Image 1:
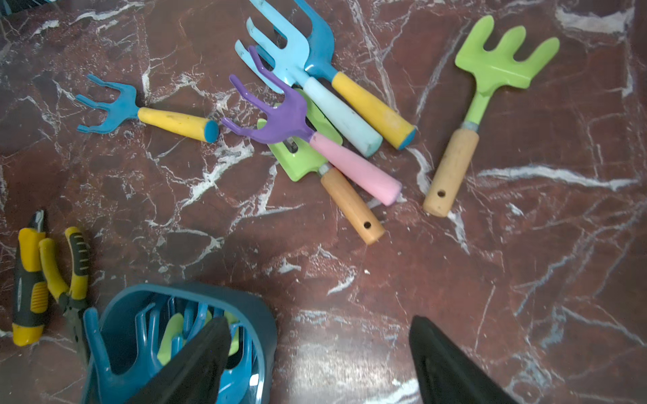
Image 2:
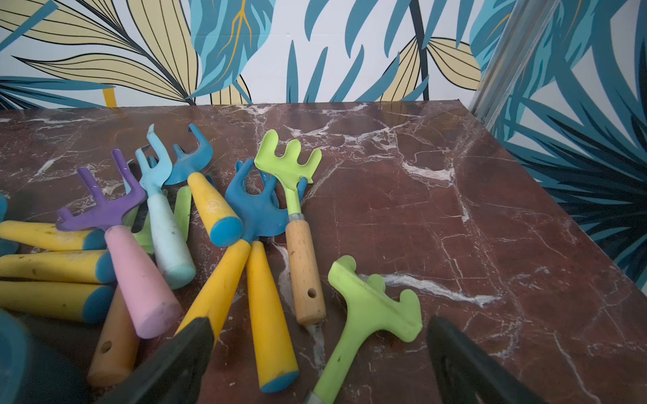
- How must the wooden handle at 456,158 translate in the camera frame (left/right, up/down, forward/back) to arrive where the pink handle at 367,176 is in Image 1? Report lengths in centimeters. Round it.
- 8 centimetres left, then 1 centimetre down, then 1 centimetre forward
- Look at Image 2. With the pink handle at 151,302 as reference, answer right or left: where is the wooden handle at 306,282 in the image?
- Right
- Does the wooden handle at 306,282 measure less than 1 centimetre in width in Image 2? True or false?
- False
